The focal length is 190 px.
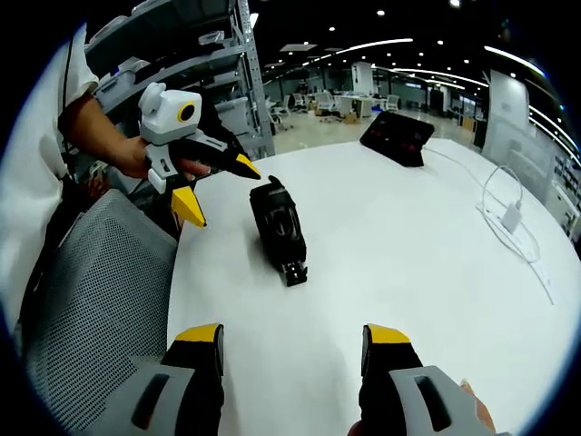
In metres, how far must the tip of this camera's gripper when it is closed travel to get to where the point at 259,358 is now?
0.07

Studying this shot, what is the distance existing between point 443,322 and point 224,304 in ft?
0.81

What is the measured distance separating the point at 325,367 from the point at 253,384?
0.221 ft

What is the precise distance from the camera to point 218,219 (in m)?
0.33

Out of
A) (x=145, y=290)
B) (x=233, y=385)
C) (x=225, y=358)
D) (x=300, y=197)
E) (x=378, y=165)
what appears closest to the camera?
(x=233, y=385)

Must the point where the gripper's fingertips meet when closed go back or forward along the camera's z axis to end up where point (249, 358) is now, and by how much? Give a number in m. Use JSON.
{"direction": "forward", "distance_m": 0.025}

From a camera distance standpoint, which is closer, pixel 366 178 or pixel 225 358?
pixel 225 358

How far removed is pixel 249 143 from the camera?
0.97 metres

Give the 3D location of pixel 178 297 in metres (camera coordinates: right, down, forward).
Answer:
(-0.151, 0.088, 0.208)

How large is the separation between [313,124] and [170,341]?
13.362 feet

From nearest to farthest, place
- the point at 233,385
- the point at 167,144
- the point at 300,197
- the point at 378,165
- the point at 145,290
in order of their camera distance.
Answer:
the point at 233,385, the point at 167,144, the point at 145,290, the point at 300,197, the point at 378,165

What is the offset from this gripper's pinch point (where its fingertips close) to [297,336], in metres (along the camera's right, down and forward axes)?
(0.000, 0.040, 0.039)

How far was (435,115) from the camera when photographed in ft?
12.49

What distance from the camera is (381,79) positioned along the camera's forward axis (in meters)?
3.72

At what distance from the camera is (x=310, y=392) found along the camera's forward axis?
122 millimetres

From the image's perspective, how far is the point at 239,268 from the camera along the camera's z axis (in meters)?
0.23

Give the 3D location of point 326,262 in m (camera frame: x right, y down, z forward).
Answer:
(0.040, 0.038, 0.228)

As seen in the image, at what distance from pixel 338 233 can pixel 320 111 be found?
4.53 meters

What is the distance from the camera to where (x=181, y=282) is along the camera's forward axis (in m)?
0.23

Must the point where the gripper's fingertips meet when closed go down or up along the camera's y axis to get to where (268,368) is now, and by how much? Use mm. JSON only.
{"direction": "down", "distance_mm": 65}

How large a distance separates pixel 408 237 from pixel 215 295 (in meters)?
0.27

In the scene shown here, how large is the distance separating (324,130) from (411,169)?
3.20 metres

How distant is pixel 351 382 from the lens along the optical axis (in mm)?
123

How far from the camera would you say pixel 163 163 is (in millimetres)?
165

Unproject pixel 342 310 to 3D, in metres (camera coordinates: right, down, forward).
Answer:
(0.050, 0.081, 0.180)

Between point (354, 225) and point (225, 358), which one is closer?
point (225, 358)

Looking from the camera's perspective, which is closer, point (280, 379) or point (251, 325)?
point (280, 379)
